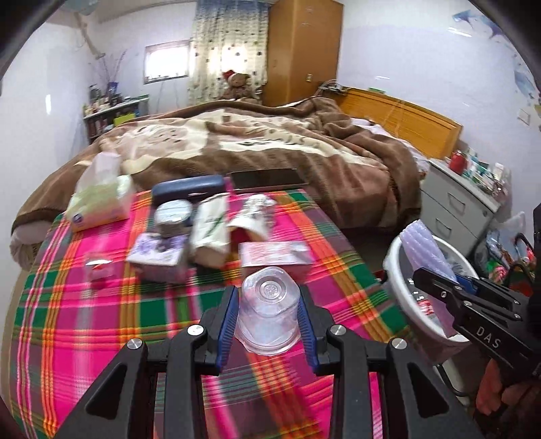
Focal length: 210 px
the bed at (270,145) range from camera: 717 millimetres
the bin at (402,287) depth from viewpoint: 238 millimetres
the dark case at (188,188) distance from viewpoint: 354 millimetres
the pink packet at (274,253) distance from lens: 207 millimetres
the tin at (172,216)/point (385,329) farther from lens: the tin at (172,216)
